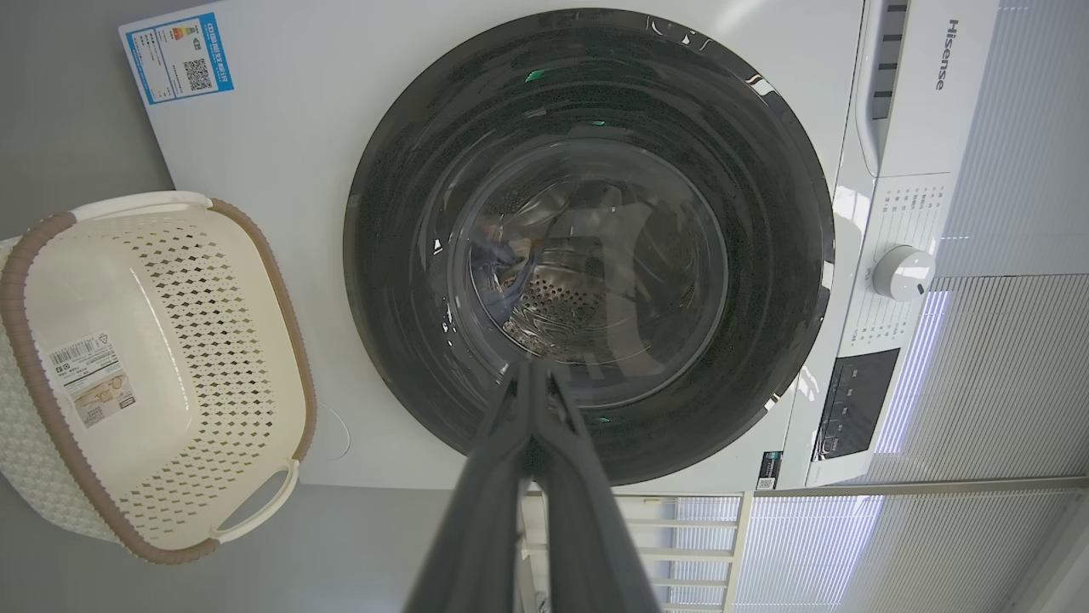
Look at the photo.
**Does the white dial come before or after the image centre in a right-to-left scan?**
Before.

**If the white dial were shoved to the left across the picture, would it head toward the middle or the edge?**
The middle.

